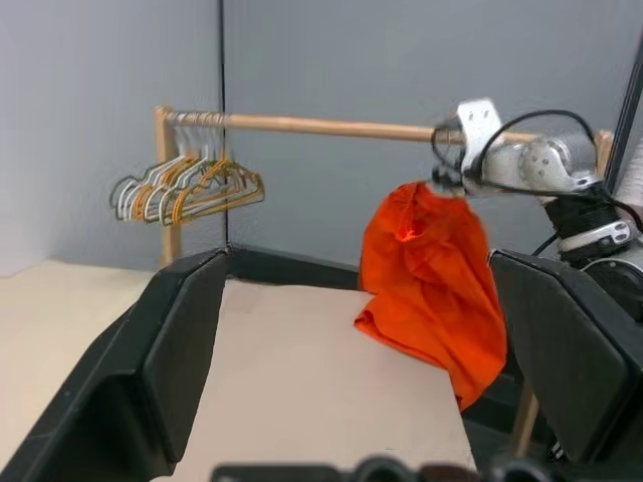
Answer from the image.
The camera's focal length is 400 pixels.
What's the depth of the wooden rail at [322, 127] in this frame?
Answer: It's 661 mm away.
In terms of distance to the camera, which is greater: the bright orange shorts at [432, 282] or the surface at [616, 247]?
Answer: Looks like the bright orange shorts at [432, 282].
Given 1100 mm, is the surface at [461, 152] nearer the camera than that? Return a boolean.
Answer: true
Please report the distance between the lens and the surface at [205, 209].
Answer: Approximately 762 mm.
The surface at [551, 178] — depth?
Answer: It's roughly 393 mm from the lens.
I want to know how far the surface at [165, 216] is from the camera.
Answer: Around 644 mm.
